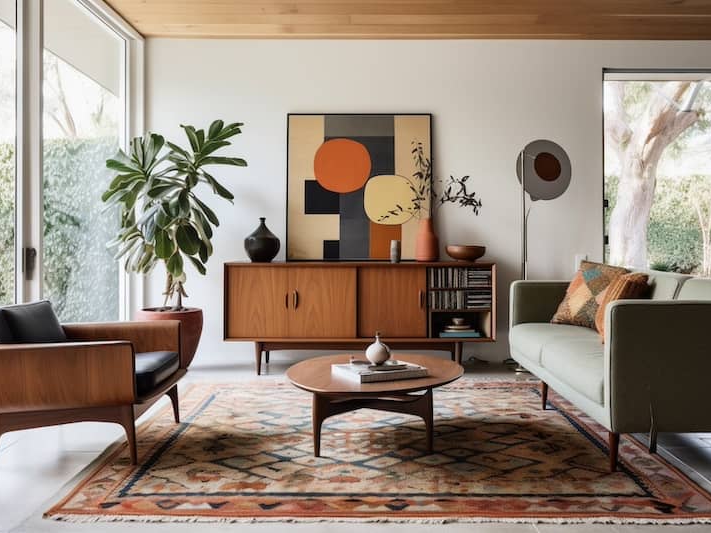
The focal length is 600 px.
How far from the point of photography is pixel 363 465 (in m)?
2.50

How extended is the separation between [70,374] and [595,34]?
4568mm

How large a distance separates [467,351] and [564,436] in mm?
2105

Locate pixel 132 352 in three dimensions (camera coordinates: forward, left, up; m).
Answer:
(2.50, 0.93, -0.36)

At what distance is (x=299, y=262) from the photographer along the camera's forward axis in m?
4.61

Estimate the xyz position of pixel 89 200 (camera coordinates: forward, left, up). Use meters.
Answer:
(4.20, 1.88, 0.47)

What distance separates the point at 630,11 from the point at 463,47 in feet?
4.09

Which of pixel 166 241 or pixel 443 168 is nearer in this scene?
pixel 166 241

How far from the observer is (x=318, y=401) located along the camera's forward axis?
8.49 ft

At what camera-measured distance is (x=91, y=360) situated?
2479mm

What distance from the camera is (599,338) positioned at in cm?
317

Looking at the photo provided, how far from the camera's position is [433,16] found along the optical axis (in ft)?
14.7

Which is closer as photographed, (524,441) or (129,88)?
(524,441)

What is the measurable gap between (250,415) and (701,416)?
2.16 metres

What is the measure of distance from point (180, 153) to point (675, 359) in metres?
3.49

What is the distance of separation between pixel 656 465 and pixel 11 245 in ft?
11.1

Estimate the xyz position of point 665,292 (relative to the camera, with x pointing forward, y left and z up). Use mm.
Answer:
(3183, -1628, -137)

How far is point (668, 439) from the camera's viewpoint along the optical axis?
9.62 ft

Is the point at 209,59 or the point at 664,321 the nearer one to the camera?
the point at 664,321

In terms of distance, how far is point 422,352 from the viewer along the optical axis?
502 centimetres

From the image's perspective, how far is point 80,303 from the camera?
408cm

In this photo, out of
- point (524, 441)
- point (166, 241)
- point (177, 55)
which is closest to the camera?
point (524, 441)

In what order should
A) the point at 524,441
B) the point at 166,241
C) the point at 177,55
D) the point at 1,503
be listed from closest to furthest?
the point at 1,503 → the point at 524,441 → the point at 166,241 → the point at 177,55
